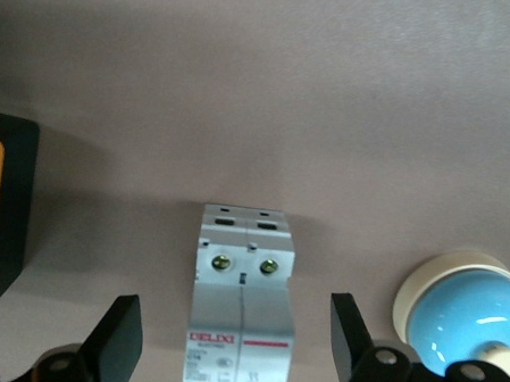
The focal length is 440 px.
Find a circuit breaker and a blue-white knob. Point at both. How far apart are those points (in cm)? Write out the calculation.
Circuit breaker: pixel (242, 332), depth ≈ 13.8 cm
Blue-white knob: pixel (471, 315), depth ≈ 18.2 cm
Difference in the image plane ≈ 9.4 cm
Depth difference = 18.2 - 13.8 = 4.4 cm
Distance = sqrt(difference in the image plane^2 + depth difference^2) = sqrt(9.4^2 + 4.4^2) = 10.4 cm
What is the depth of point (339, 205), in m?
0.20
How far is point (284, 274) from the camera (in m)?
0.16
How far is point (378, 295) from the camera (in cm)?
21.3
